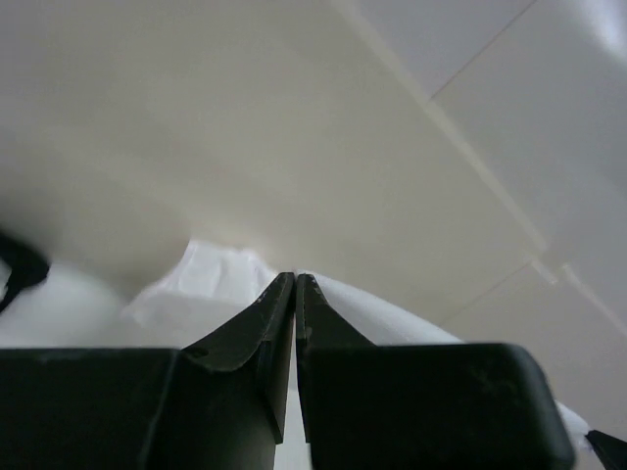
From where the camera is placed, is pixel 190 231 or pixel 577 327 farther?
pixel 577 327

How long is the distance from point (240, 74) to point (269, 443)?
0.442m

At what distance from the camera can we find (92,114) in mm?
443

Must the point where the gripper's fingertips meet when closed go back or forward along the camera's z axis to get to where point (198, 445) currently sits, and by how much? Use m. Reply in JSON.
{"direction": "back", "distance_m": 0.106}

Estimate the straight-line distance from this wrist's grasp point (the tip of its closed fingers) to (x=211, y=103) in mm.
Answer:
382

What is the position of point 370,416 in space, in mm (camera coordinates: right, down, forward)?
(5, 14, 31)

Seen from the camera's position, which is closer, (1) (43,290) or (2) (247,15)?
(2) (247,15)

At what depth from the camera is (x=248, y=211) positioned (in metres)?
0.589

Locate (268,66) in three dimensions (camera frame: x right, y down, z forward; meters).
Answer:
(-0.044, -0.208, 0.452)

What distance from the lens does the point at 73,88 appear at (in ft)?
1.383

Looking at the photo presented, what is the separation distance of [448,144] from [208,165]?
0.363 m

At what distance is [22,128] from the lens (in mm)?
438

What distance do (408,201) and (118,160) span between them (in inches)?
17.55

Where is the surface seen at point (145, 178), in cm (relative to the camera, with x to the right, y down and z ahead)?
(-21.7, -8.4, 51.3)

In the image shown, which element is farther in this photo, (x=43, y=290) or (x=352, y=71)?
(x=43, y=290)

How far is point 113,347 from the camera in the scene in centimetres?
56.8

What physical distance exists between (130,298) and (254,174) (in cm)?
31.4

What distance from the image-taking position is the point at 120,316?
61.2 centimetres

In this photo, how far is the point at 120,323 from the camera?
1.982 feet

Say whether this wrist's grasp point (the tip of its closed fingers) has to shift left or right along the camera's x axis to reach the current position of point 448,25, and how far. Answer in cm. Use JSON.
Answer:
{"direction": "right", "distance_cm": 18.4}

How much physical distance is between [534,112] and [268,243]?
464mm

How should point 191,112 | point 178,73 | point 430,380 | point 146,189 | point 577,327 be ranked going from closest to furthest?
point 430,380, point 178,73, point 191,112, point 146,189, point 577,327

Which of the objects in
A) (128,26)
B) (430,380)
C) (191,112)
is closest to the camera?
(430,380)

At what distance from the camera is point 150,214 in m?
0.553

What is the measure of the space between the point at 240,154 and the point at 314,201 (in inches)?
5.67

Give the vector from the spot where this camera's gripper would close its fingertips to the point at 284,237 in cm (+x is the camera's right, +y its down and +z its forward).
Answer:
(-3.1, -2.2, 49.2)

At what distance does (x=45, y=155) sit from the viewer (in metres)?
0.464
